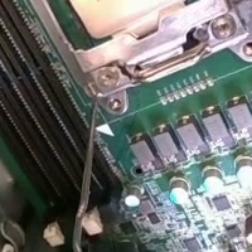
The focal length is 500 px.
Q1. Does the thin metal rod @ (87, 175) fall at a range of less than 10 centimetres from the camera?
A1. no

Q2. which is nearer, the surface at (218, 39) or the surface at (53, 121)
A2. the surface at (218, 39)

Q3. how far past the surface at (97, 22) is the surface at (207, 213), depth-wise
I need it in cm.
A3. 4.0 centimetres

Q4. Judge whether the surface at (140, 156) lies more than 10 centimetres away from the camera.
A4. yes

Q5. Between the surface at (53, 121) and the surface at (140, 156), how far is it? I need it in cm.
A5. 4.0 centimetres

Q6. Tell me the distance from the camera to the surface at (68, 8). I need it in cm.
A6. 18.9 centimetres

